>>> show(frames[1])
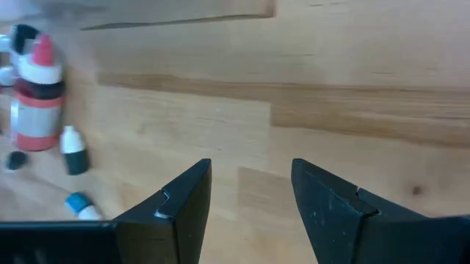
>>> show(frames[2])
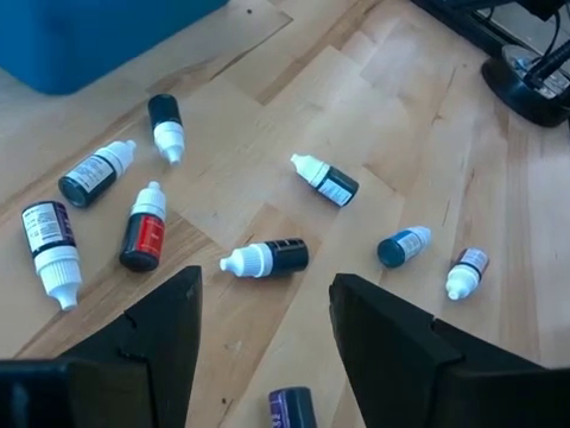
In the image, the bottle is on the left.
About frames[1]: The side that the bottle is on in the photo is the left.
